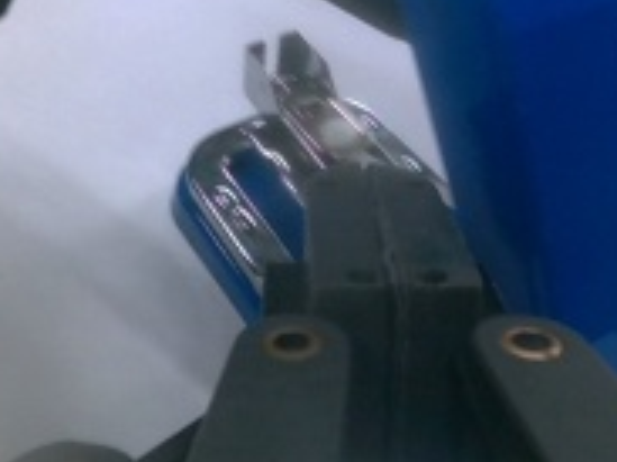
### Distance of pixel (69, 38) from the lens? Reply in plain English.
23.2 cm from the camera.

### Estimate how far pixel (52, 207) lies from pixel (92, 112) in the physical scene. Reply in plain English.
About 3.8 cm apart.

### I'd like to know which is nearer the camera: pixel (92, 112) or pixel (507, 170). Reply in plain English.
I'd say pixel (507, 170).

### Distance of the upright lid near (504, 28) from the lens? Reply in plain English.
It's roughly 9.3 cm from the lens.

